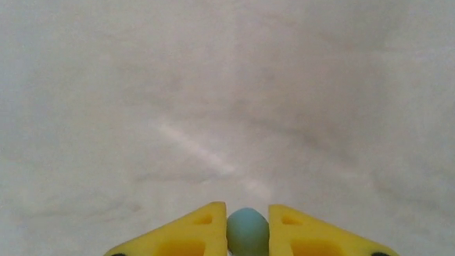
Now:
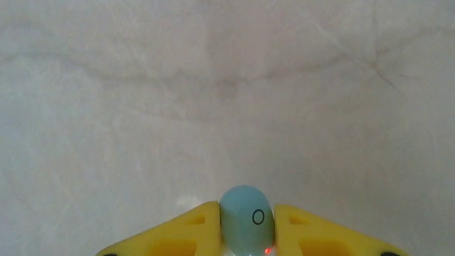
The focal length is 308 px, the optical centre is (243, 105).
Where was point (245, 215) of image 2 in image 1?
moved
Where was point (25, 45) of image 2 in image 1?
out of view
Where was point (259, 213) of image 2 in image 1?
moved
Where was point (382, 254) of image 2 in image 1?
on the gripper
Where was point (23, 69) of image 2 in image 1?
out of view
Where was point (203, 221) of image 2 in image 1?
on the gripper
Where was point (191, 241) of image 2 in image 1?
on the gripper
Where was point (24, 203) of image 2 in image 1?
out of view
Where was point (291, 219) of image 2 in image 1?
on the gripper
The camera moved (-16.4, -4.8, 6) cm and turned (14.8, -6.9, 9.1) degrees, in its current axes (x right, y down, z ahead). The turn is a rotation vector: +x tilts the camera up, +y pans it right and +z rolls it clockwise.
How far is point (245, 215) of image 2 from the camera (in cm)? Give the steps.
Match in image 1: it moved, so can't triangulate
Estimated depth ≈ 8.3 cm
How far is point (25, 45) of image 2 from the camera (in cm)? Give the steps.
Match in image 1: out of view, so can't triangulate
Estimated depth ≈ 14.6 cm
